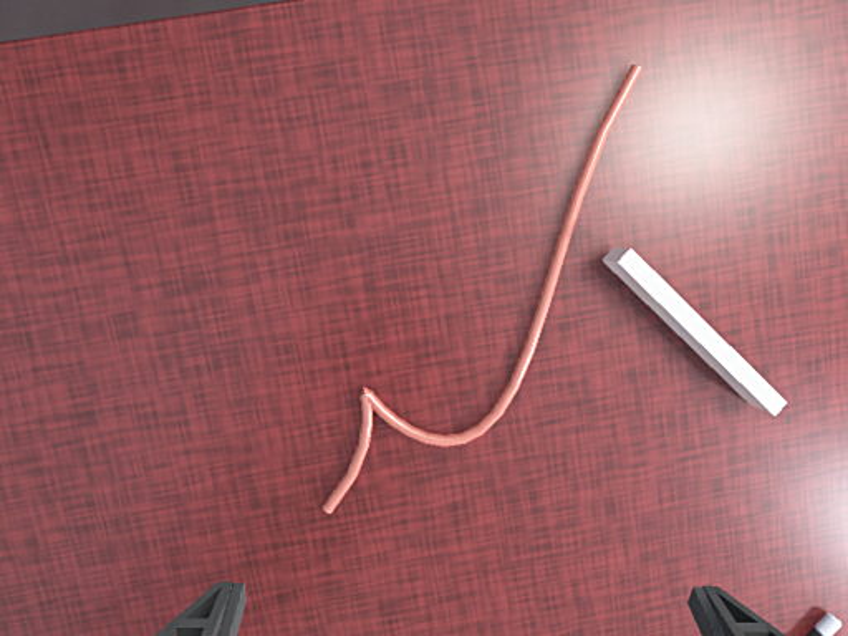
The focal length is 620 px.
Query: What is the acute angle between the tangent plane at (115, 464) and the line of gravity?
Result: Roughly 90 deg
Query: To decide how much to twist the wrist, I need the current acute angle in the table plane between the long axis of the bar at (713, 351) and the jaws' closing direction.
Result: Roughly 41 deg
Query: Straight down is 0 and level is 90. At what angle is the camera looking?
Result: Roughly 9 deg
